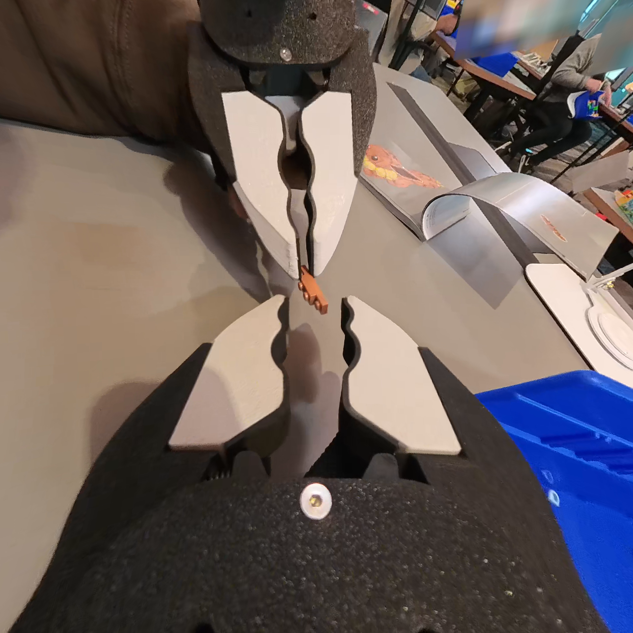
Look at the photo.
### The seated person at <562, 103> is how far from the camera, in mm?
~2761 millimetres

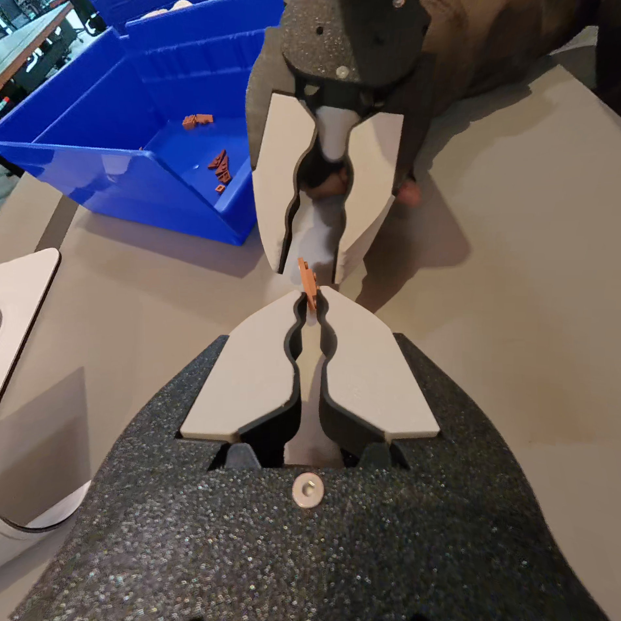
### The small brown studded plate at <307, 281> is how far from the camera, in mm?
~144 millimetres

